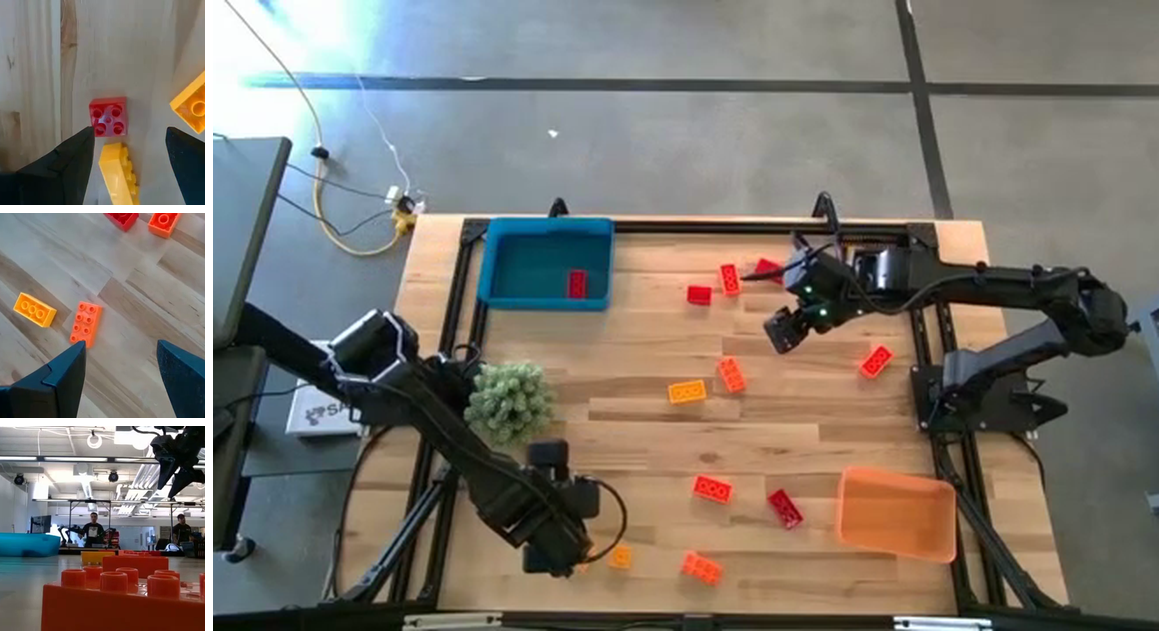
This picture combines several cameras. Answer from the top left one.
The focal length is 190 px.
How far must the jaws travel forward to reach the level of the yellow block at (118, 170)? approximately 3.8 centimetres
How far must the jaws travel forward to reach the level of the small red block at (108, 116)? approximately 5.5 centimetres
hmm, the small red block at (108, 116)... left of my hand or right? left
